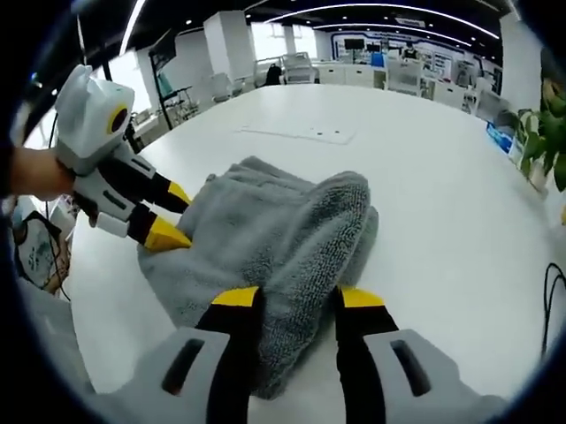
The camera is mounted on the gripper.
Am I right that the point at (x=214, y=72) is closer to the camera than the point at (x=353, y=176), or not? True or false?
false
How far does the camera sit from the point at (x=170, y=172)?
329 mm
Which one's further back, the point at (x=450, y=182) or the point at (x=250, y=235)?
the point at (x=450, y=182)
how far away is the point at (x=158, y=142) from the point at (x=287, y=305)
744 mm
Is the point at (x=287, y=305) more remote from the camera than the point at (x=158, y=142)? True or false?
false
